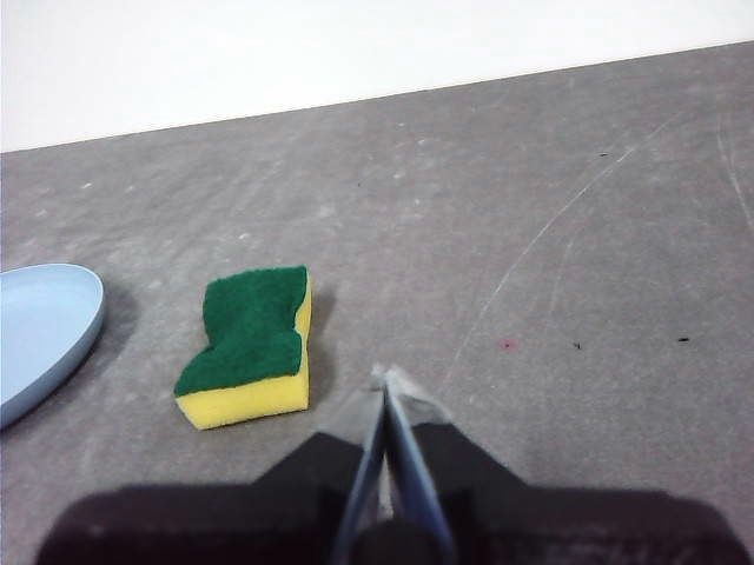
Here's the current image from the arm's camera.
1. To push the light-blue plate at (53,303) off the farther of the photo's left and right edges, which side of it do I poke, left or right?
left
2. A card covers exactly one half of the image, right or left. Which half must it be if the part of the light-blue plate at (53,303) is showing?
right
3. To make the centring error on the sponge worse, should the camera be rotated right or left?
right
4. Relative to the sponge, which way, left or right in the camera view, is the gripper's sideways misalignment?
right
